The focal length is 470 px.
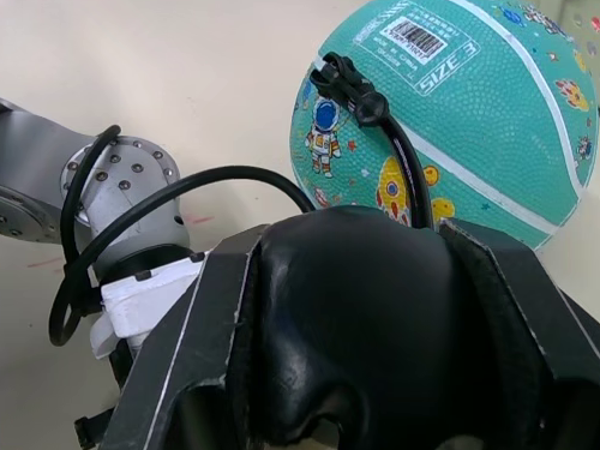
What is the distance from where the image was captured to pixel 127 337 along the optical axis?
18.7cm

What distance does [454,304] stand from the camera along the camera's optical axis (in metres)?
0.071

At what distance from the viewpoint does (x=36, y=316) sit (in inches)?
10.28

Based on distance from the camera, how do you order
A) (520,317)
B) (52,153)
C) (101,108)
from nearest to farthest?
(520,317)
(52,153)
(101,108)

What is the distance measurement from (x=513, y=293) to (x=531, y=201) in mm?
188

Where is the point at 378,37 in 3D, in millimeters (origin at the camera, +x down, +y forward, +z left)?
(-96, 235, -41)

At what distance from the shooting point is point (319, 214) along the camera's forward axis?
8.4 cm

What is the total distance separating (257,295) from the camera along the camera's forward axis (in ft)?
0.240

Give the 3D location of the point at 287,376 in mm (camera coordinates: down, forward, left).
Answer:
(21, 65, 2)

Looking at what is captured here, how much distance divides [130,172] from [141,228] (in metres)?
0.038

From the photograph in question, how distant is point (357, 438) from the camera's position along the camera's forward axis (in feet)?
0.204

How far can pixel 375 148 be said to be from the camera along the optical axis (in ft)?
0.742

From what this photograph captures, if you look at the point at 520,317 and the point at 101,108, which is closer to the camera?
the point at 520,317

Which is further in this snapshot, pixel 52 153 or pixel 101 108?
pixel 101 108

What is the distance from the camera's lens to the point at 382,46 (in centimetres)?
23.2

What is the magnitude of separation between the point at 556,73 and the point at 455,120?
56mm

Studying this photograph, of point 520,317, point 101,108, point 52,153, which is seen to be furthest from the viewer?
point 101,108

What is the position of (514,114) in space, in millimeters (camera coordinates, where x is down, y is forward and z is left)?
(-52, 212, -100)

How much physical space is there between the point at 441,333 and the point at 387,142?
0.537ft

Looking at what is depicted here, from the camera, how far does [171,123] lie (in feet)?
1.331

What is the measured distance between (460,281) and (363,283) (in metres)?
0.017

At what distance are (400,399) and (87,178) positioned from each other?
0.205 meters

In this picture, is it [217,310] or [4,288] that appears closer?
[217,310]
